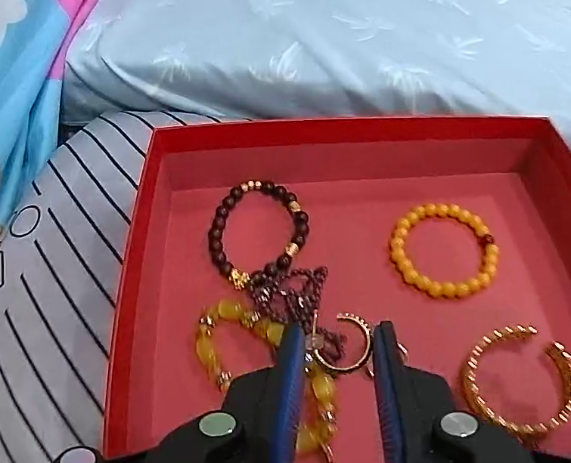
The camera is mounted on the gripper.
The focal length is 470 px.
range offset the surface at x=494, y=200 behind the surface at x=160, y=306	3.8 cm.
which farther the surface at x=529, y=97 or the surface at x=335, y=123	The surface at x=529, y=97.
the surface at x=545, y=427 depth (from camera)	17.8 cm.
